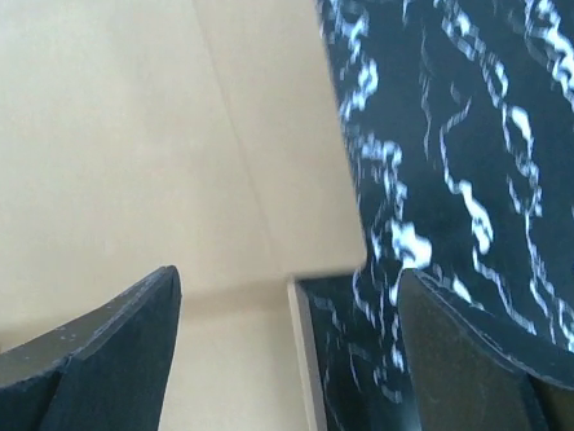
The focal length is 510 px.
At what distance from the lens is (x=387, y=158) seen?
39.6 centimetres

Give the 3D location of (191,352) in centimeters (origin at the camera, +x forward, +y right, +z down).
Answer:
(37.6, -7.0, 10.2)

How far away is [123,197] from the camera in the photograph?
28.7 cm

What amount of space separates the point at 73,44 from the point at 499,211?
296 millimetres

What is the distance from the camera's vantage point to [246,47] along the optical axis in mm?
238

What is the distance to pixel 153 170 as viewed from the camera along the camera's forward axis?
27.7 centimetres

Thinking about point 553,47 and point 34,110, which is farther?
point 553,47

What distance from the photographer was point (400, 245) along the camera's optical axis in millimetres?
372

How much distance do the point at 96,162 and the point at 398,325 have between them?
0.740ft

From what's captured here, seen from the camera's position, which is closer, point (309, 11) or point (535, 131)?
point (309, 11)

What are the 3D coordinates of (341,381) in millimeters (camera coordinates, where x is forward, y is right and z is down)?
(351, 38, 115)

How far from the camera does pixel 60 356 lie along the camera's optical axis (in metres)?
0.083

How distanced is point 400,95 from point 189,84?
0.215 metres

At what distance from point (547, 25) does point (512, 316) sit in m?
0.238

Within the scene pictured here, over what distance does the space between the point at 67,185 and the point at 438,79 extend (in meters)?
0.290

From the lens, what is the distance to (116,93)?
25.6 cm

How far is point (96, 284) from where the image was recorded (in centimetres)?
32.1

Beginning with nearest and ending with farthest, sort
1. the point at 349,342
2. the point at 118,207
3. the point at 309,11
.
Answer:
1. the point at 309,11
2. the point at 118,207
3. the point at 349,342

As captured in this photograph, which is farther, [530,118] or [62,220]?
[530,118]

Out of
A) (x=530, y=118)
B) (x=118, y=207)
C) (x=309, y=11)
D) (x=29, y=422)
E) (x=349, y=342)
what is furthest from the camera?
(x=530, y=118)

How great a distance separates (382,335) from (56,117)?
248 mm

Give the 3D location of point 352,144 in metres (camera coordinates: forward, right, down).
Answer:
(0.405, 0.052, -0.057)

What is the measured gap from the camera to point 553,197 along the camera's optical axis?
36.0 cm
